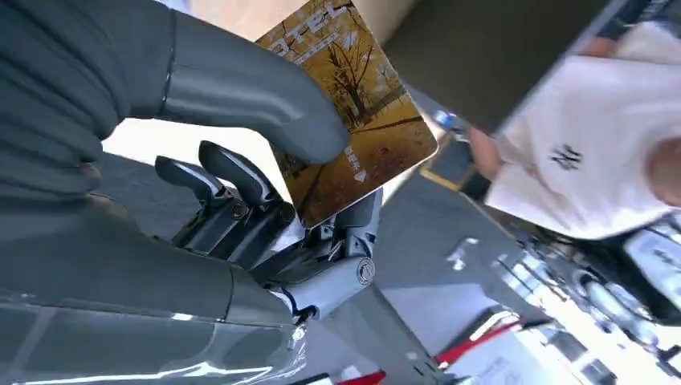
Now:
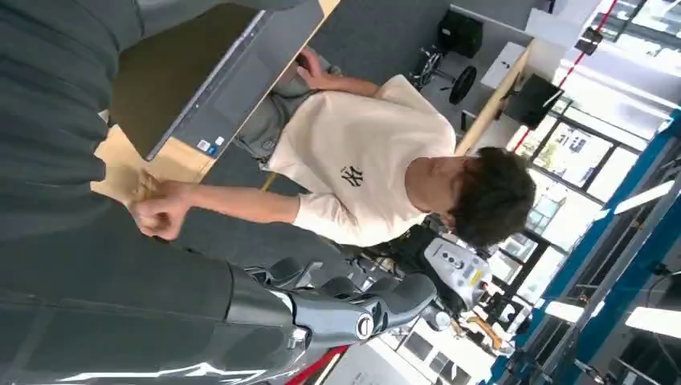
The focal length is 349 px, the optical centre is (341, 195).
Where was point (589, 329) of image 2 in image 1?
out of view
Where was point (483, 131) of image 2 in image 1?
out of view
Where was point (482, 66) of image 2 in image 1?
out of view
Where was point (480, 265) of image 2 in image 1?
out of view
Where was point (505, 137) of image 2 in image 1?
out of view
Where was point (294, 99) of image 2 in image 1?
hidden
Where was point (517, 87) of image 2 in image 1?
out of view
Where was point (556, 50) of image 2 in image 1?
out of view
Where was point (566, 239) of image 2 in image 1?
out of view
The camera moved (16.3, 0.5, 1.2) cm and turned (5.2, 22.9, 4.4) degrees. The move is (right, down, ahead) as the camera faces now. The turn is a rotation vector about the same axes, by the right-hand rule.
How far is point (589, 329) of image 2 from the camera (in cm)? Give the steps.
Same point in image 1: out of view, so can't triangulate
Depth by eye ≈ 360.2 cm
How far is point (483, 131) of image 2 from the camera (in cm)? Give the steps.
Same point in image 1: out of view, so can't triangulate
Depth by eye ≈ 296.4 cm
